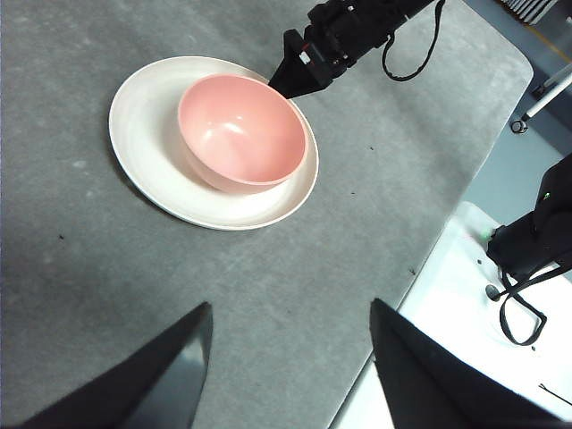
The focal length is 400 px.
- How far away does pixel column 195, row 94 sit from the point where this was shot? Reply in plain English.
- The distance between the lens and pixel column 195, row 94 is 0.362 m.
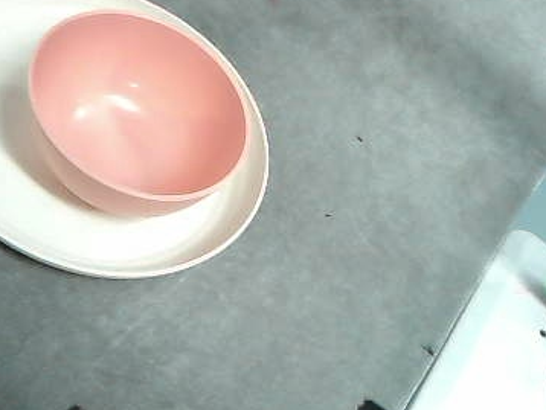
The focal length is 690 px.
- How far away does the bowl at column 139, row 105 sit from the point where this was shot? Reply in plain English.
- The distance between the lens and the bowl at column 139, row 105 is 0.422 m.
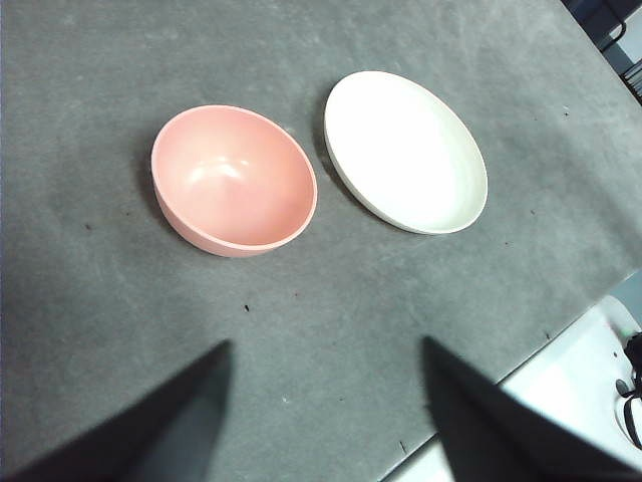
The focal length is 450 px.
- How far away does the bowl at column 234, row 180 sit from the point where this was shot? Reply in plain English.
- The distance between the lens and the bowl at column 234, row 180 is 0.379 m.
